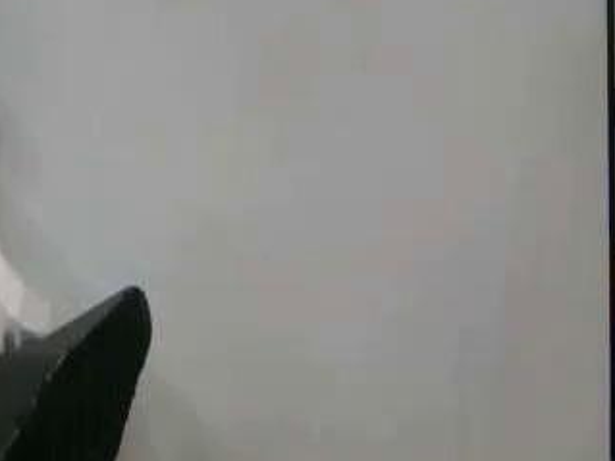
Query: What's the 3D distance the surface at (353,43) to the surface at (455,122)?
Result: about 88 mm
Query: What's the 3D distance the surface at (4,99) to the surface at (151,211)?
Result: about 121 mm
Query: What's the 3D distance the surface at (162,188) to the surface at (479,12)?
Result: about 255 mm
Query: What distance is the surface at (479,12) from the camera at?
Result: about 471 mm
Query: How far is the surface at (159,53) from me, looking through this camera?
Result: about 473 mm
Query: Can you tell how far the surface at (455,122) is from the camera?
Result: about 473 mm
